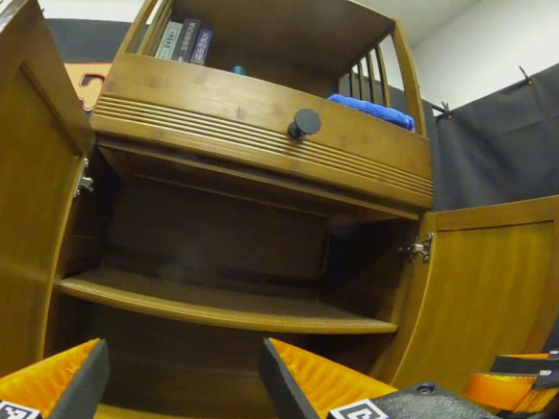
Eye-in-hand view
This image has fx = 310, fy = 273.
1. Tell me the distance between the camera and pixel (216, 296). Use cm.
55.2 cm
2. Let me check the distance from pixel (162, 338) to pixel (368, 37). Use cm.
100.6 cm
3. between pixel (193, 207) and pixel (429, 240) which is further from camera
pixel (193, 207)
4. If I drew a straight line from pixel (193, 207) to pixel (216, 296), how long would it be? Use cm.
25.0 cm
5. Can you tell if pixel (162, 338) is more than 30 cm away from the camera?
yes
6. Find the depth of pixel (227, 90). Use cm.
39.3 cm
